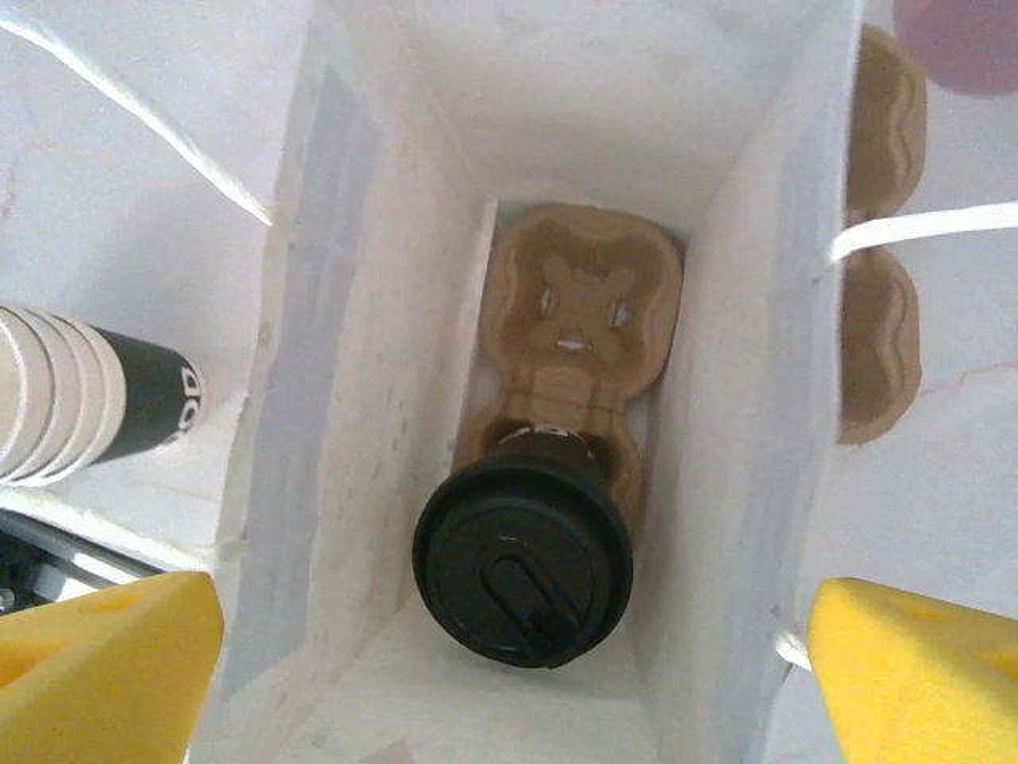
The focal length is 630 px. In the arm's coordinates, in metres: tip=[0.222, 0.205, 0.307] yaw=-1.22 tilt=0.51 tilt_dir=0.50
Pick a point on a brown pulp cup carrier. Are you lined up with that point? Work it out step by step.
Brown pulp cup carrier: at (581, 304)
Spot straight below the gripper: (542, 484)
Error right in the picture ~ 0.018 m
Error up in the picture ~ 0.090 m
Picture right, in the arm's axes = (cos(yaw), sin(yaw)) = (cos(-1.22), sin(-1.22)) = (0.344, -0.939)
Picture up, in the arm's axes = (-sin(yaw), cos(yaw)) = (0.939, 0.344)
Move = error right * picture right + error up * picture up = 0.018 * (0.344, -0.939) + 0.090 * (0.939, 0.344) = (0.091, 0.014) m
Goal = tip + move = (0.222, 0.205) + (0.091, 0.014) = (0.313, 0.219) m
Distance to move = sqrt(0.091**2 + 0.014**2) = 0.092 m
Lined up (within 0.02 m)? 0.092 >= 0.02, so no
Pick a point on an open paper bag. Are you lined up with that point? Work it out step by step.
Open paper bag: at (368, 319)
Spot straight below the gripper: (542, 484)
Error right in the picture ~ -0.056 m
Error up in the picture ~ 0.058 m
Picture right, in the arm's axes = (cos(yaw), sin(yaw)) = (cos(-1.22), sin(-1.22)) = (0.344, -0.939)
Picture up, in the arm's axes = (-sin(yaw), cos(yaw)) = (0.939, 0.344)
Move = error right * picture right + error up * picture up = -0.056 * (0.344, -0.939) + 0.058 * (0.939, 0.344) = (0.035, 0.073) m
Goal = tip + move = (0.222, 0.205) + (0.035, 0.073) = (0.257, 0.278) m
Distance to move = sqrt(0.035**2 + 0.073**2) = 0.081 m
Lined up (within 0.02 m)? 0.081 >= 0.02, so no
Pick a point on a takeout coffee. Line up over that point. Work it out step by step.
Takeout coffee: at (524, 561)
Spot straight below the gripper: (542, 484)
Error right in the picture ~ -0.007 m
Error up in the picture ~ -0.028 m
Picture right, in the arm's axes = (cos(yaw), sin(yaw)) = (cos(-1.22), sin(-1.22)) = (0.344, -0.939)
Picture up, in the arm's axes = (-sin(yaw), cos(yaw)) = (0.939, 0.344)
Move = error right * picture right + error up * picture up = -0.007 * (0.344, -0.939) + (-0.028) * (0.939, 0.344) = (-0.029, -0.003) m
Goal = tip + move = (0.222, 0.205) + (-0.029, -0.003) = (0.193, 0.202) m
Distance to move = sqrt((-0.029)**2 + (-0.003)**2) = 0.029 m
Lined up to begin with (within 0.02 m)? 0.029 >= 0.02, so no
